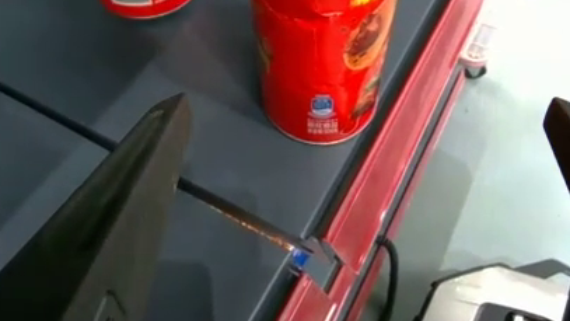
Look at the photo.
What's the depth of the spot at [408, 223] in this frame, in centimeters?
116.2
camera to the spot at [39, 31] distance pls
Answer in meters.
0.298
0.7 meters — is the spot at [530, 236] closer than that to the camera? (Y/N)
N
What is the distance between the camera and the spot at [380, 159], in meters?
0.258
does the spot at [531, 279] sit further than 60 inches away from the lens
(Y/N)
N
